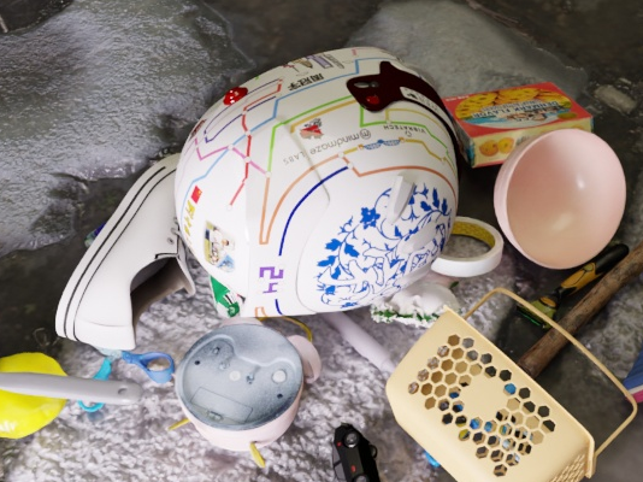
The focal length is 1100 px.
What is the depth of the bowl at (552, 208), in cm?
118.5
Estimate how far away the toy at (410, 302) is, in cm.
114.3
